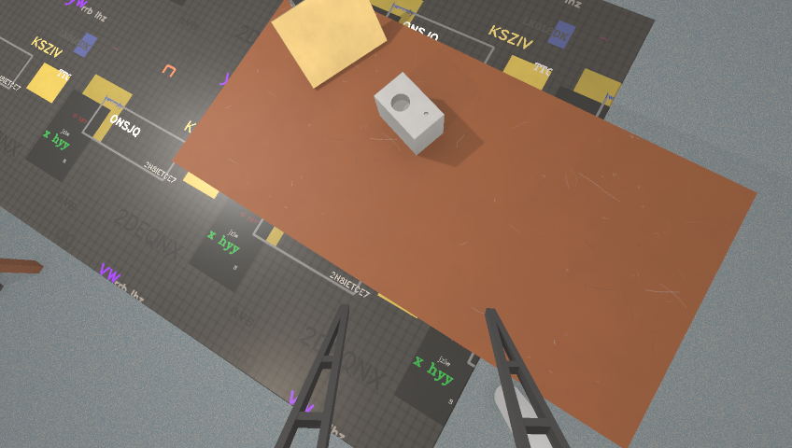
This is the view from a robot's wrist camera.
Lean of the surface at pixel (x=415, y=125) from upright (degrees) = 90
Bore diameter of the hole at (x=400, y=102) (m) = 0.021
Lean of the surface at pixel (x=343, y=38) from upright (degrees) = 39
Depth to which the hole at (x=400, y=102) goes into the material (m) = 0.013
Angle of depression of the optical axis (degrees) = 79
